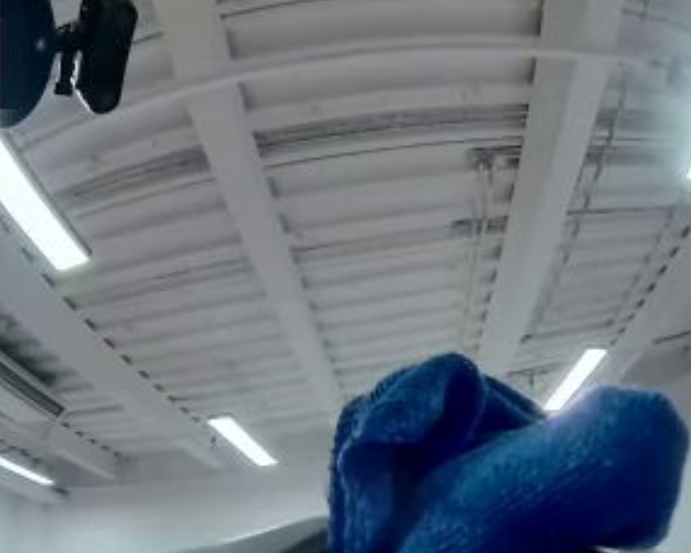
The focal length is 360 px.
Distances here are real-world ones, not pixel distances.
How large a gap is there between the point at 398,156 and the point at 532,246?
933 mm

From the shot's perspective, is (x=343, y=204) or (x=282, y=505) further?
(x=282, y=505)

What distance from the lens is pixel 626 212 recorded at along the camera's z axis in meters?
2.250

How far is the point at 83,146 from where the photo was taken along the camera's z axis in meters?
1.699

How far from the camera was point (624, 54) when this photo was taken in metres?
1.210

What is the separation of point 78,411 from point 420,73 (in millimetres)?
4523

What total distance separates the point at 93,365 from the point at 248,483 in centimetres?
235.3

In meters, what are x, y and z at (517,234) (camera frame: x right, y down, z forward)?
(1.061, -0.287, 2.133)

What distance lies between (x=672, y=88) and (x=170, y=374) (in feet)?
13.242

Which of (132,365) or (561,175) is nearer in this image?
(561,175)

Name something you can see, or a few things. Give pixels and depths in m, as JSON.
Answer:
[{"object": "cloth", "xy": [454, 546], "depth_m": 0.074}]

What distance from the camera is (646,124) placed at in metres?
1.770

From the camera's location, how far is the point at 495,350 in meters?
2.809

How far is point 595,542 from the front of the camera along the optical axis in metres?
0.070

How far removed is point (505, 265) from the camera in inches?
93.72

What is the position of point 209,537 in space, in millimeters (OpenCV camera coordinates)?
(-1695, 2964, 3593)

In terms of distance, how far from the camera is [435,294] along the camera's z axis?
2.719m

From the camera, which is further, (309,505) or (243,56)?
(309,505)
